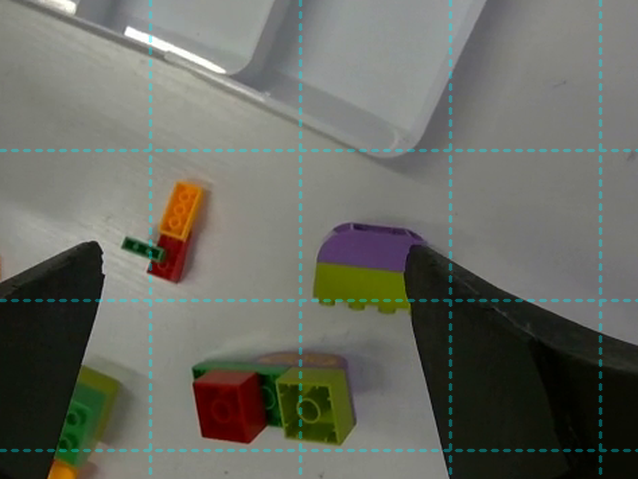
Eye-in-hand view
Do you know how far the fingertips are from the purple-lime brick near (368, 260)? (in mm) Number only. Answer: 138
